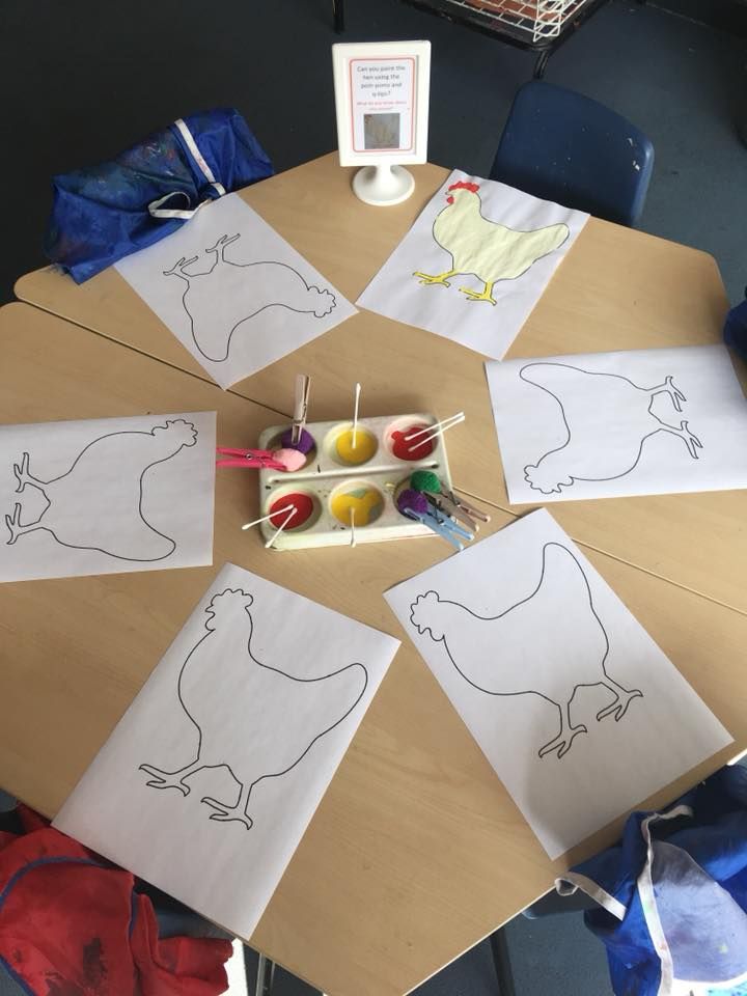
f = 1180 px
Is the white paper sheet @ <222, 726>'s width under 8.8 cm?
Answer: no
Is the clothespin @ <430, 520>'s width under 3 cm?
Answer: yes
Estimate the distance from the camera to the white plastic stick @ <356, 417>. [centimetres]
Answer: About 117.6 cm.
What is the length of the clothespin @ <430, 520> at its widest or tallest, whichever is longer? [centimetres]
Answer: Probably 8.0 cm.
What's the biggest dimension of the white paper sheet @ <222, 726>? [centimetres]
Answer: I'd put the white paper sheet @ <222, 726> at 28.6 cm.
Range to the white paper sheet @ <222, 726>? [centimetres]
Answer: The white paper sheet @ <222, 726> sits about 105.2 cm away.
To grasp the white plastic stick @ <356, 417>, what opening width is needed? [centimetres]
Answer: About 0.4 cm.
